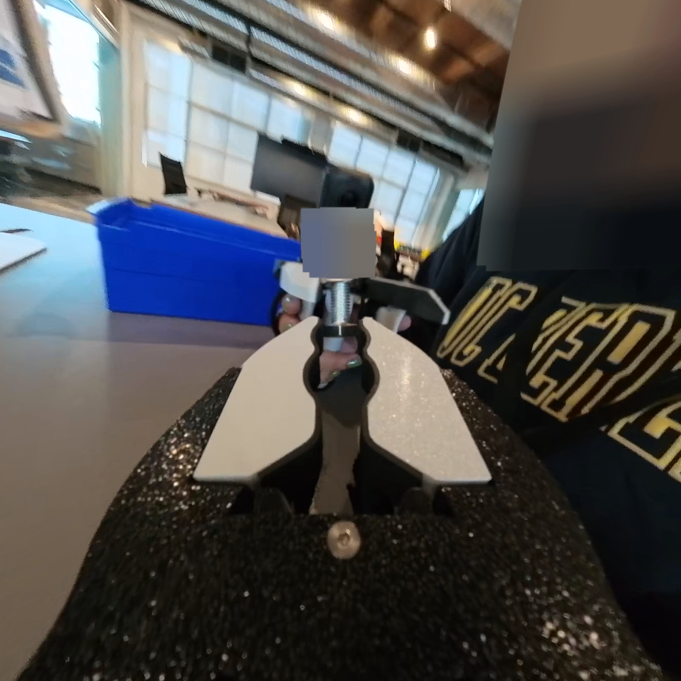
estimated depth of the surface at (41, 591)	0.11 m
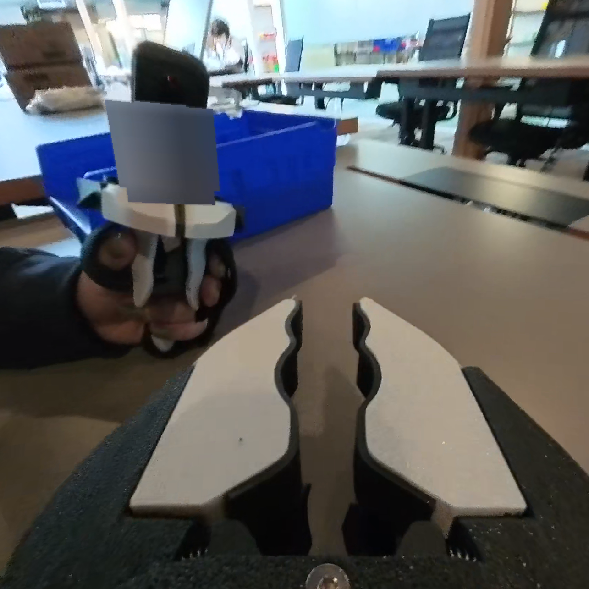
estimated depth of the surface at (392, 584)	0.04 m
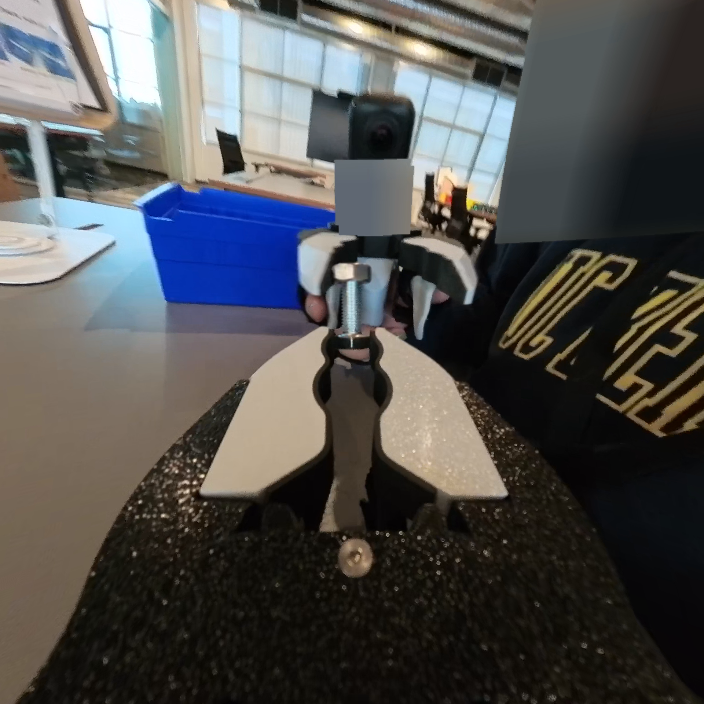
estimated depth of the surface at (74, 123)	0.38 m
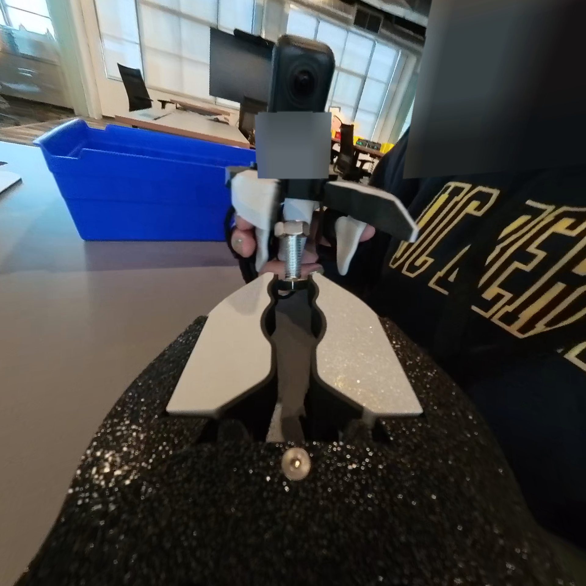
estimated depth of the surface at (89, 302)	0.22 m
